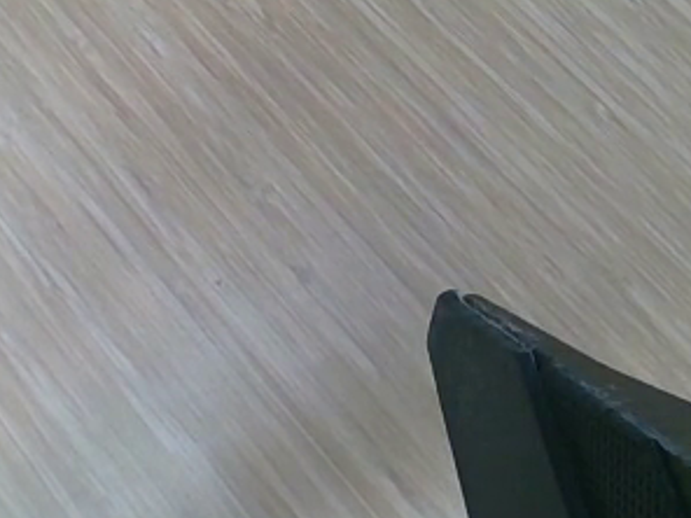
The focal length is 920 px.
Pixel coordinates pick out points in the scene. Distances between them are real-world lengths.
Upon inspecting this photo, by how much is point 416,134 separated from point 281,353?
0.322 feet

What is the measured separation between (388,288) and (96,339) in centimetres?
11.3

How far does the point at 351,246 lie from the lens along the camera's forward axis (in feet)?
1.154

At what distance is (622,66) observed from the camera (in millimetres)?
360

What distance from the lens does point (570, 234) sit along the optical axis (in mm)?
351

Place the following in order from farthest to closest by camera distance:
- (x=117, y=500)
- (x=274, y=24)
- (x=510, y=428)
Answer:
(x=274, y=24)
(x=117, y=500)
(x=510, y=428)

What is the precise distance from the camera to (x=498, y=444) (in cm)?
12.9

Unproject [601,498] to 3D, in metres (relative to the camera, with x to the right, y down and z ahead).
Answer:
(0.026, 0.025, 0.101)

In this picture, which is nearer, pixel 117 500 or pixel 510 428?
pixel 510 428

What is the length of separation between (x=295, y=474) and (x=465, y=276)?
9.6 cm

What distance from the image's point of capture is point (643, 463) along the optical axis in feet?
0.314

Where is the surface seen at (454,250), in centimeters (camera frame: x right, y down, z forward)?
(3.9, -0.3, 35.1)

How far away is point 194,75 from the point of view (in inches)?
14.25

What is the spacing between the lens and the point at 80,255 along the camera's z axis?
0.352 meters

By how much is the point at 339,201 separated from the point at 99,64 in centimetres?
11.4

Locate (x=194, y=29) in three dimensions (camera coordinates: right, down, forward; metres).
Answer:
(-0.061, -0.094, 0.365)

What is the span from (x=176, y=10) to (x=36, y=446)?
184mm

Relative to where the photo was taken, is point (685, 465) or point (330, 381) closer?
point (685, 465)

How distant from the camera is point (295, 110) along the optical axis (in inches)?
14.14

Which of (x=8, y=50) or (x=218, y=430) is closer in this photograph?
(x=218, y=430)

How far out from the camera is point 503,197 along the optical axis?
35.4 cm

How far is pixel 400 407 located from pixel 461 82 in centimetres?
12.5

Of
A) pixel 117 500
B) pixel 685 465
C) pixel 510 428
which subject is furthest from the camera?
pixel 117 500
